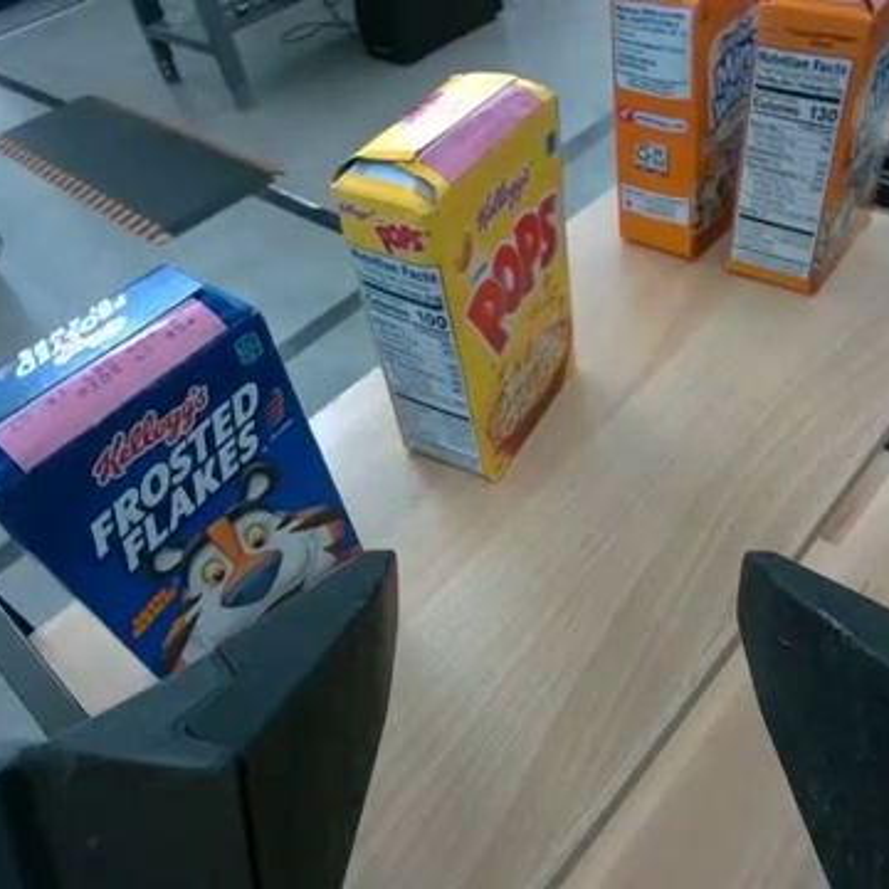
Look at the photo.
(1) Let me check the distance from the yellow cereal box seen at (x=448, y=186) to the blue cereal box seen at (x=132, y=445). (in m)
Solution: 0.110 metres
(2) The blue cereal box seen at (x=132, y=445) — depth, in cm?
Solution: 18.3 centimetres
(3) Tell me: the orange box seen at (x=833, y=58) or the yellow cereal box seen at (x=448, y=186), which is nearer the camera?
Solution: the yellow cereal box
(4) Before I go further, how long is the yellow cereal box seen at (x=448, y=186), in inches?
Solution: 5.2 inches
